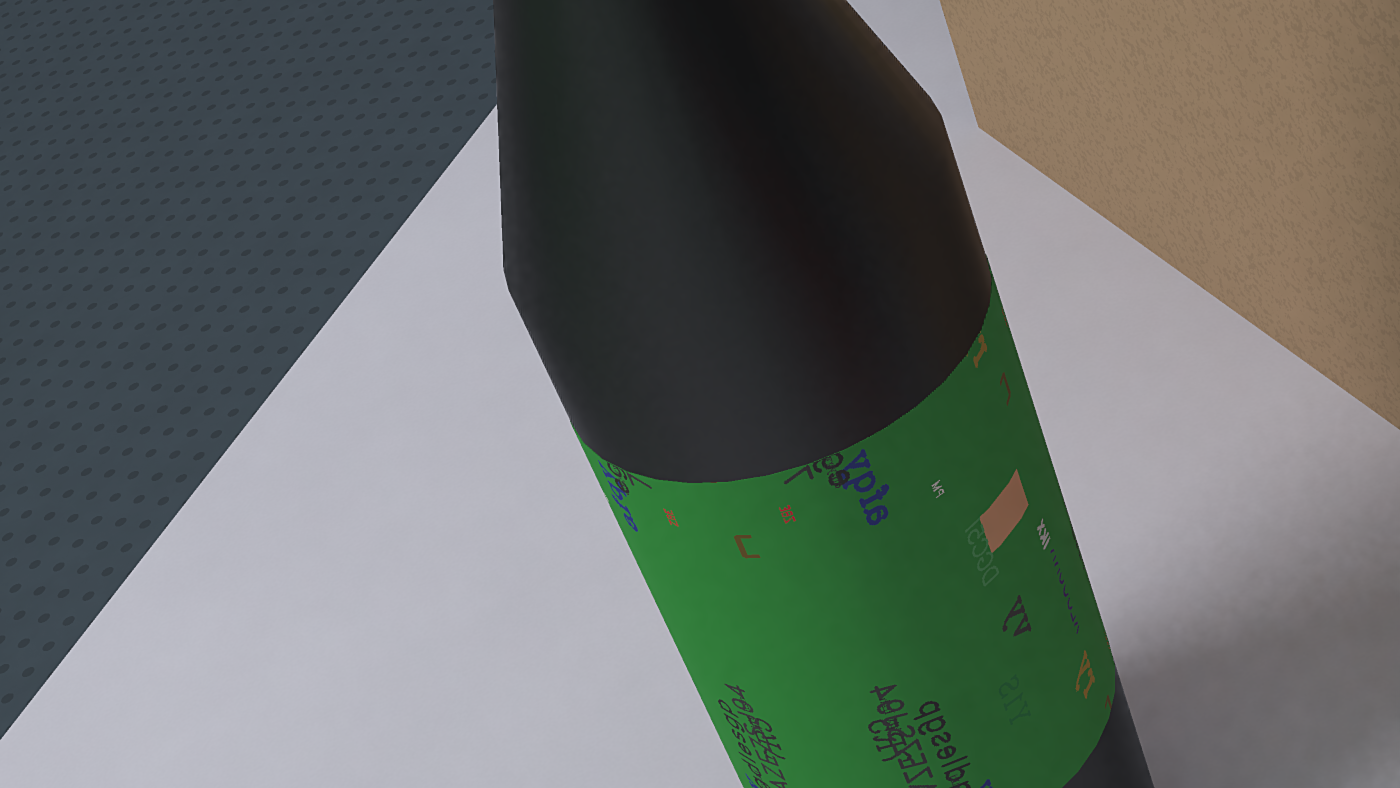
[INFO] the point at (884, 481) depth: 29 cm
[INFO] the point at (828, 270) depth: 28 cm
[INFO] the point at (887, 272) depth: 28 cm
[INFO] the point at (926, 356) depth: 29 cm
